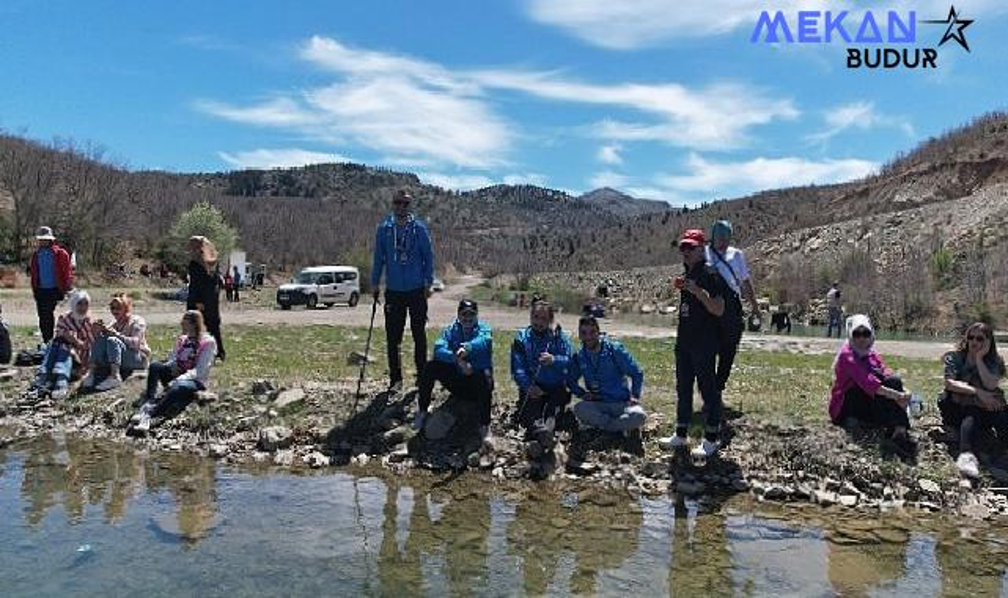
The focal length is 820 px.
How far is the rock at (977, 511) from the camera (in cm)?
713.3
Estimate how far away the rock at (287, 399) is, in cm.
998.4
